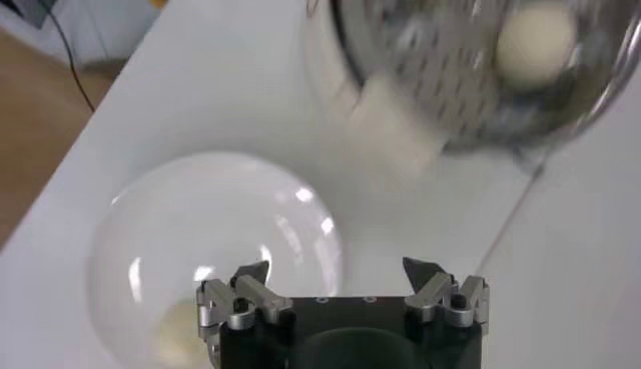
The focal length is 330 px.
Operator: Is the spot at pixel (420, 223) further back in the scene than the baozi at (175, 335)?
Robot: Yes.
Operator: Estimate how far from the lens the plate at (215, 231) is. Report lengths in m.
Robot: ~0.423 meters.
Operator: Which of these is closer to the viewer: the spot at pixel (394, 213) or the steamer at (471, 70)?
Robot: The steamer at (471, 70).
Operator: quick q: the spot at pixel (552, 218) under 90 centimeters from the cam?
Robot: Yes.
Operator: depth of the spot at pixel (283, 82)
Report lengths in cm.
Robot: ~43.0 centimeters.
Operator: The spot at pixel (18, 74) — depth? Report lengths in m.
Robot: ~0.976 meters.
